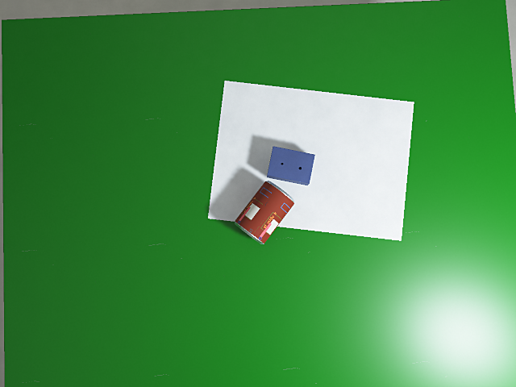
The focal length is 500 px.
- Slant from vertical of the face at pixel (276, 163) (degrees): 90 degrees
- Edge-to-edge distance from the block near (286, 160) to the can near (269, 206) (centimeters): 1 centimeter
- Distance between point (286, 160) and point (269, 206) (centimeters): 10 centimeters
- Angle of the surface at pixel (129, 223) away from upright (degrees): 90 degrees
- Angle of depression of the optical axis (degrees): 85 degrees
